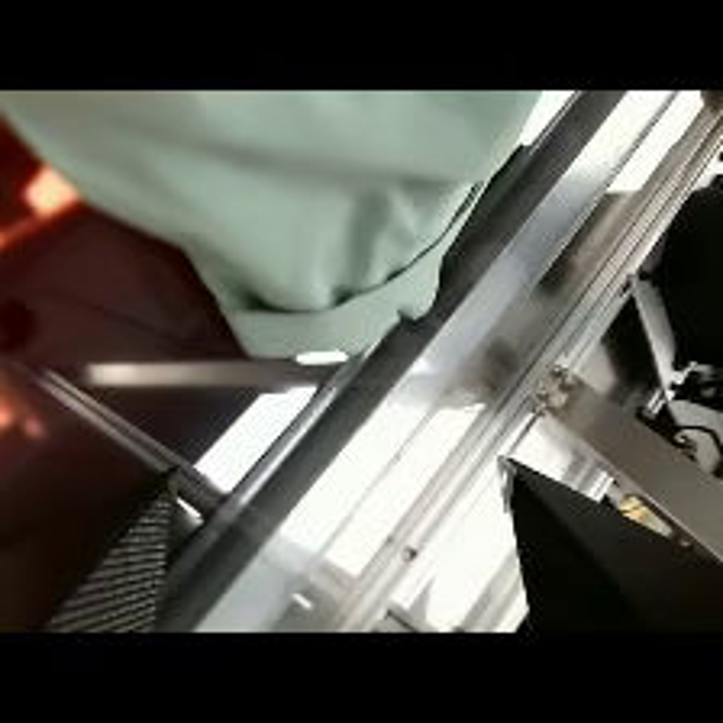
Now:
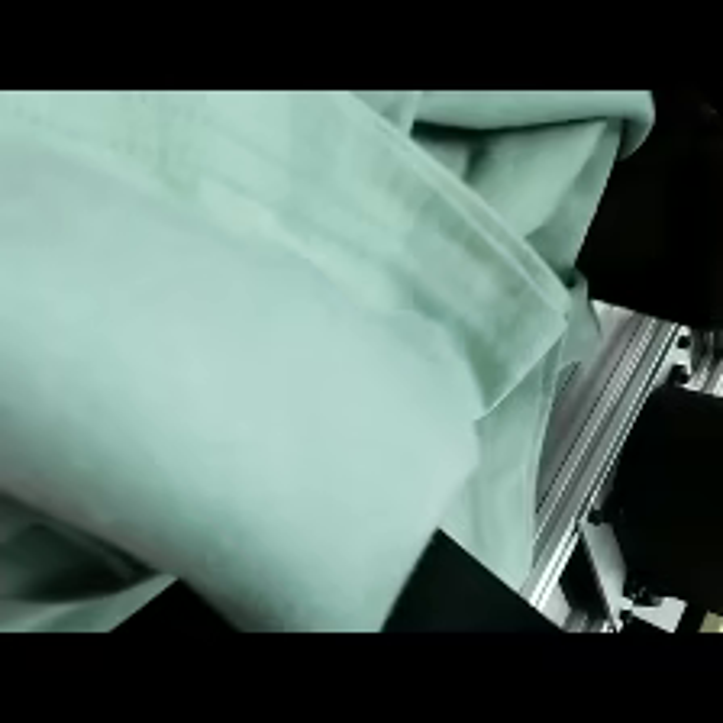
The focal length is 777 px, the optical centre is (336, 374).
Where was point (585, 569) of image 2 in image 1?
[639, 330]
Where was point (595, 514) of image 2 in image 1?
[645, 275]
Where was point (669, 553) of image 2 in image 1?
[706, 313]
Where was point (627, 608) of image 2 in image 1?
[678, 382]
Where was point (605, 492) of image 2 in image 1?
[653, 260]
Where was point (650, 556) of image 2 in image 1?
[692, 322]
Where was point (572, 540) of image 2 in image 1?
[625, 292]
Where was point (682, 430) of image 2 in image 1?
[716, 210]
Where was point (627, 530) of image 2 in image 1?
[673, 298]
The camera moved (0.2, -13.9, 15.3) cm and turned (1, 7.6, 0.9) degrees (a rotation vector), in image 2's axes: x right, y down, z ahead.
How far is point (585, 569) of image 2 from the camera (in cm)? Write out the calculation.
In image 1: (639, 330)
Lens distortion: small
With the camera's turn undone = (639, 330) rotated by (-1, -7.6, -0.9) degrees = (525, 341)
Shift in y = 341 − 569 = -228 px
Pixels from centre = 341 − 374 = -33 px
Depth = (focal length × move down − pixels from centre × move ahead) / shift = (777 × (-13.9) − (-33) × 15.3) / (-228) = (-10800.3 − (-504.9)) / (-228) = -10295.4 / (-228) = 45.2 cm
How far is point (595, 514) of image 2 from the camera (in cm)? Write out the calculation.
In image 1: (645, 275)
Lens distortion: small
With the camera's turn undone = (645, 275) rotated by (-1, -7.6, -0.9) degrees = (529, 289)
Shift in y = 289 − 514 = -225 px
Pixels from centre = 289 − 374 = -85 px
Depth = (focal length × move down − pixels from centre × move ahead) / shift = (777 × (-13.9) − (-85) × 15.3) / (-225) = (-10800.3 − (-1300.5)) / (-225) = -9499.8 / (-225) = 42.2 cm
